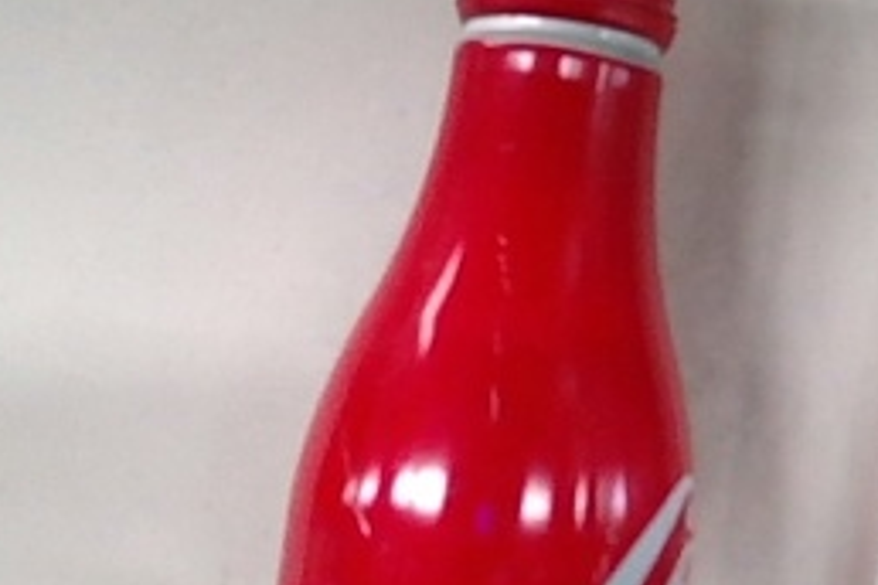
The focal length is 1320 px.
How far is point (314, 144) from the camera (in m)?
0.211
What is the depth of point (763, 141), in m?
0.196
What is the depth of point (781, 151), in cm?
19.5
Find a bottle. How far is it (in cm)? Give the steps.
Pixel: (484, 532)
Opposite edges: (301, 467), (685, 522)
Apparent span = √((685 - 301)² + (522 - 467)²) = 388 px
Real span ≈ 5.0 cm
Distance = focal length · real span / apparent span = 1320 · 5.0 / 388 = 17.0 cm
